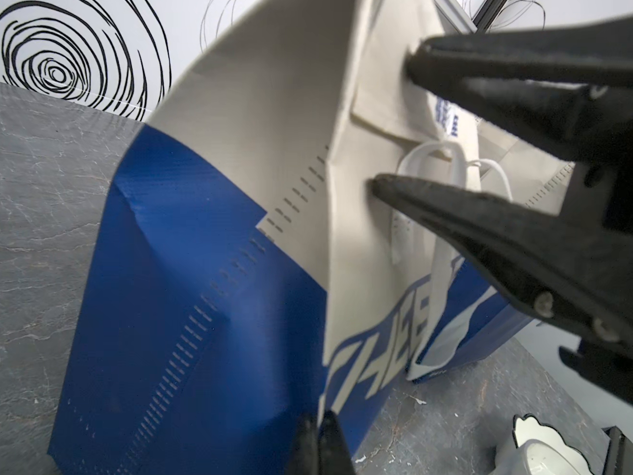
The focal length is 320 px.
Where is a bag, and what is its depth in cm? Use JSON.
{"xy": [259, 312], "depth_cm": 9.5}
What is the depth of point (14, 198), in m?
0.289
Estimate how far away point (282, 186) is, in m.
0.090
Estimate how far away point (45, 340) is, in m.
0.221
